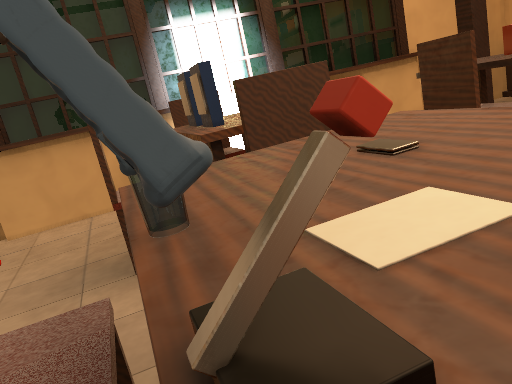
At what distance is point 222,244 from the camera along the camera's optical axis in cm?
46.8

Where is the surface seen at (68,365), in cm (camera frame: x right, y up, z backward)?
(-37.8, -35.0, -83.7)

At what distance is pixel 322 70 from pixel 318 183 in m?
1.728

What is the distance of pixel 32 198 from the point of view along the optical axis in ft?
13.348

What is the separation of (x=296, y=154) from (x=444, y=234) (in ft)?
1.902

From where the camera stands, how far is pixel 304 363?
7.95 inches

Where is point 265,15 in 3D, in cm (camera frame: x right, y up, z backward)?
(10.7, 198.0, -465.4)

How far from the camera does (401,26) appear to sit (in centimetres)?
527.0

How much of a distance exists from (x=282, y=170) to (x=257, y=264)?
58.6 centimetres

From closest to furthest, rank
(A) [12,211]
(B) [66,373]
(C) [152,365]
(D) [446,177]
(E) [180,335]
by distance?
(E) [180,335] → (D) [446,177] → (B) [66,373] → (C) [152,365] → (A) [12,211]

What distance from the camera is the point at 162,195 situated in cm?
17.6

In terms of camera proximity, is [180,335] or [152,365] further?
[152,365]

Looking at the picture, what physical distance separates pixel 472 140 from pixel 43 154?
13.614ft

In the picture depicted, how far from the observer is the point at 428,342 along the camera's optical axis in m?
0.238

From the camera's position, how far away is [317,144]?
0.214 m

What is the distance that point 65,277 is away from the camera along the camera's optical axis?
2691mm

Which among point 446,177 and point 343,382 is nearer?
point 343,382

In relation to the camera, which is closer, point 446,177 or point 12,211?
point 446,177

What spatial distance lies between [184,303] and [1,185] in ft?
14.178

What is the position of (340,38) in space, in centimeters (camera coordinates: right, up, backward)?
(102.3, 185.8, -502.0)

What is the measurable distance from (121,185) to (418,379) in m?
4.408

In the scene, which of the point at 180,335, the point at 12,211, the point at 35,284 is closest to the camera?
the point at 180,335

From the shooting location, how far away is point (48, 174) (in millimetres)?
4084
